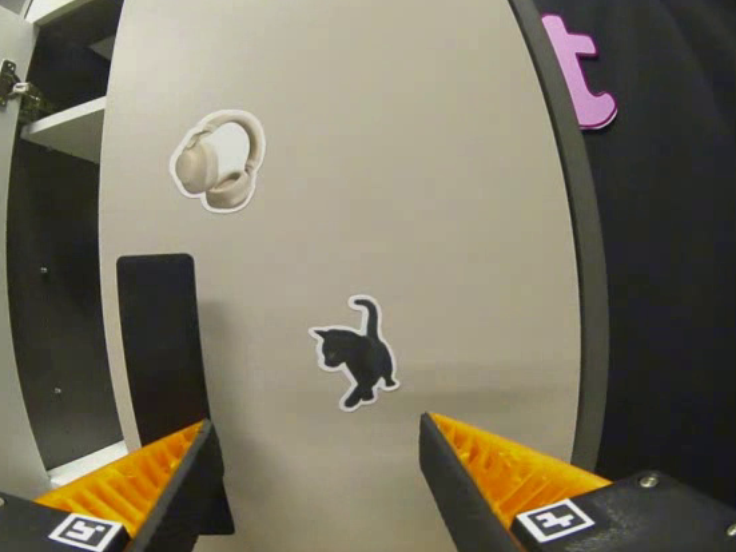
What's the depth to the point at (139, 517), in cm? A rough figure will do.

8 cm

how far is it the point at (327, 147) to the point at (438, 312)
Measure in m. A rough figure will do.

0.12 m

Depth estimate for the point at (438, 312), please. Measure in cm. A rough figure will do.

22 cm

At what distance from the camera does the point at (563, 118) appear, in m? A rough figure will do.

0.21 m

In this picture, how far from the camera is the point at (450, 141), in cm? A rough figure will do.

22 cm

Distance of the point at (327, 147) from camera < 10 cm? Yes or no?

no

